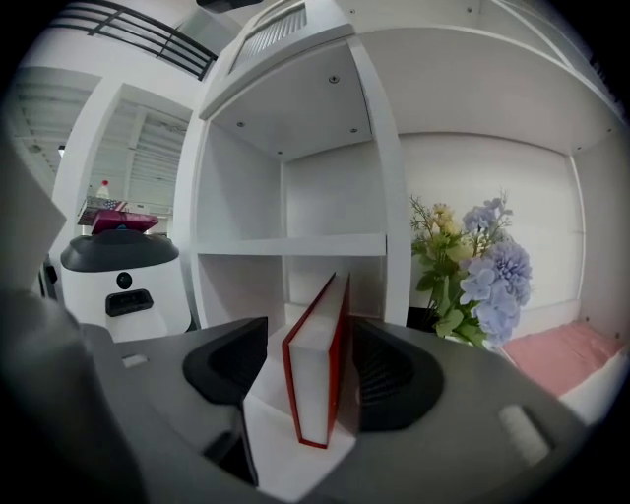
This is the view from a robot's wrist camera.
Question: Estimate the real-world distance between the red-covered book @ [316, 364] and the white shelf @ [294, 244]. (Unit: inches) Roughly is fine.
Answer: 4 in

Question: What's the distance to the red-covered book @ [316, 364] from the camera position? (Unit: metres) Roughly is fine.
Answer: Approximately 0.09 m.

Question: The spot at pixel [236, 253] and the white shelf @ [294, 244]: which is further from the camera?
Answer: The spot at pixel [236, 253] is deeper.

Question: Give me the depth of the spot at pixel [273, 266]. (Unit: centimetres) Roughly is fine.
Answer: It's about 36 cm away.

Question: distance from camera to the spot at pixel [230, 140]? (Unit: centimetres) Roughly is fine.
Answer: 23 cm from the camera.

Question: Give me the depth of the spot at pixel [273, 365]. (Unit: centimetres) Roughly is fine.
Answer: Looks like 24 cm.

